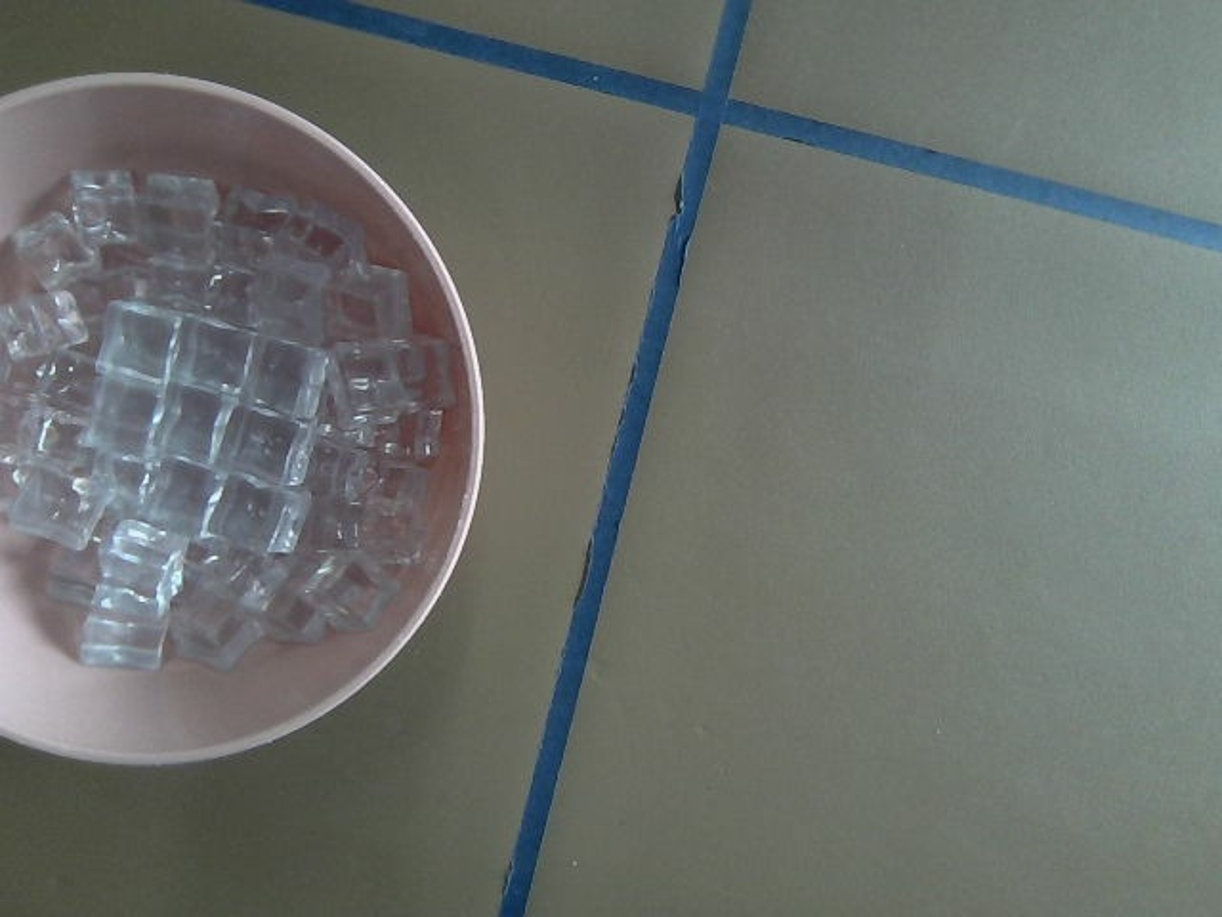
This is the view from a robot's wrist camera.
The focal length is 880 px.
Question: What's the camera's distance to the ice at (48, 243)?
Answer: 29.7 centimeters from the camera.

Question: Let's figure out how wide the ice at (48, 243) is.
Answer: Roughly 1.9 centimeters.

